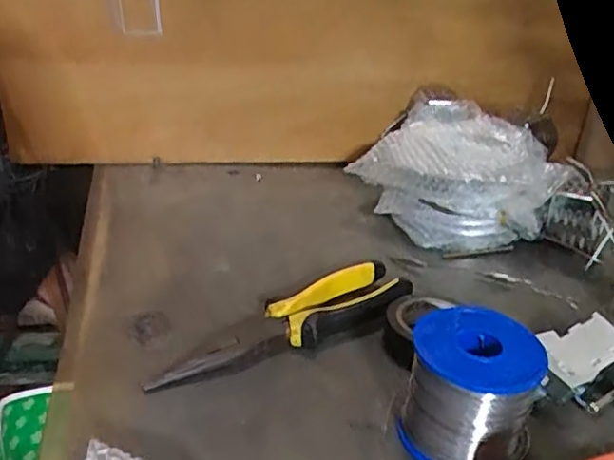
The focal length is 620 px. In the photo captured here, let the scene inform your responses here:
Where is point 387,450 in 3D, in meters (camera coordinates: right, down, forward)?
(0.042, 0.116, 0.327)

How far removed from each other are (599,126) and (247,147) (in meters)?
0.398

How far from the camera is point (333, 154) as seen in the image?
70.0 centimetres

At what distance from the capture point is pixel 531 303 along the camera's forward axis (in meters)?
0.468

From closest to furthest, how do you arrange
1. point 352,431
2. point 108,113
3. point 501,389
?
point 501,389 < point 352,431 < point 108,113

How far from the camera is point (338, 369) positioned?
37.7 cm

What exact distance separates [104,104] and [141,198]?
13.8 cm

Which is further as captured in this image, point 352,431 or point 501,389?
point 352,431

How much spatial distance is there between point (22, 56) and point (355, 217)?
0.314m

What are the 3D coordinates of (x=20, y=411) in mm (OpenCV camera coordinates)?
(-158, 100, 344)

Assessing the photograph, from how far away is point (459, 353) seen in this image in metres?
0.317

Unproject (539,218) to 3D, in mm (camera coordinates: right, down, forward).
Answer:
(192, -10, 515)

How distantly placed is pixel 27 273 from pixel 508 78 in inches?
25.04

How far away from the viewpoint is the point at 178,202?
1.732 feet

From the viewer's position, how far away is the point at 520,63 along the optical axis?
0.685 m

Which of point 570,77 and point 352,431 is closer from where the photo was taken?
point 352,431

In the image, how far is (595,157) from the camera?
2.331 ft

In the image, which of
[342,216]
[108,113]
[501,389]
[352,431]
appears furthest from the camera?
[108,113]

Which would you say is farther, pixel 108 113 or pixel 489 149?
pixel 108 113

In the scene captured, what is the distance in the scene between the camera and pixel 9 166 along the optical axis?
2.050ft

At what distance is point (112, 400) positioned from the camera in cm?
33.9

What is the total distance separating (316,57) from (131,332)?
404 millimetres

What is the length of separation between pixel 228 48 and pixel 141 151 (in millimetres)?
195
